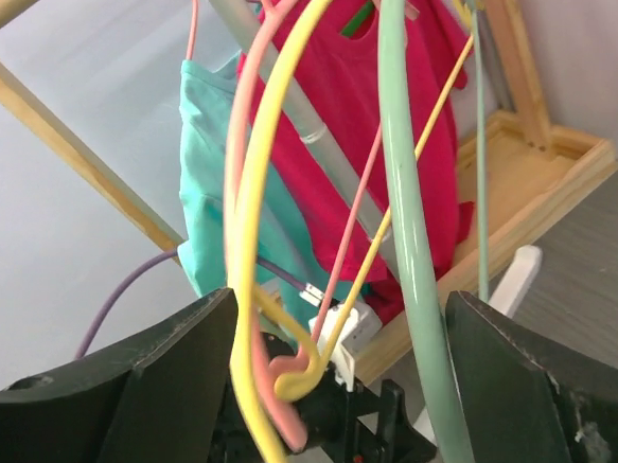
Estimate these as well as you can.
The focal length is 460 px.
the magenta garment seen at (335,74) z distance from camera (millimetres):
469
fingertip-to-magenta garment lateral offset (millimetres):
left 8
